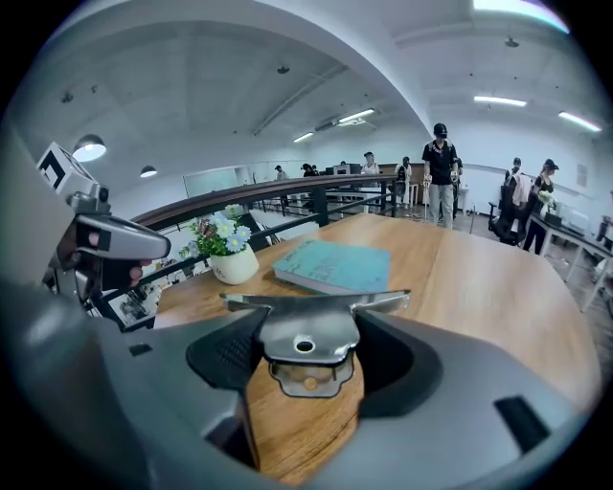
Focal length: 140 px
Distance of the point at <383, 148> from the lens?
=> roughly 3.97 metres
What's the distance to the teal book at pixel <335, 266> from the camera position?
=> roughly 0.30 metres
the depth at the point at <291, 117>?
=> roughly 3.82 metres
Given the point at <419, 158> and the point at <313, 315>, return the one farther from the camera.
=> the point at <419, 158>
In terms of distance from the camera, does the point at <358, 290> exceed the point at <223, 319>?
=> yes
